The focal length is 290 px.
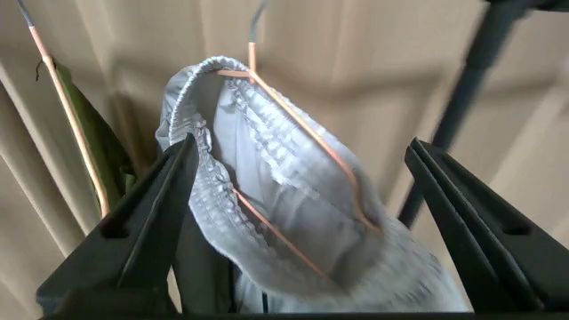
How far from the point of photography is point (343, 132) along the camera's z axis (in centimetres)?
51.7

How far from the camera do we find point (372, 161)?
56.9cm

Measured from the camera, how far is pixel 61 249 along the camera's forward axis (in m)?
0.61

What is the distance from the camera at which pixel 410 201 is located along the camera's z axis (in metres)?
0.33
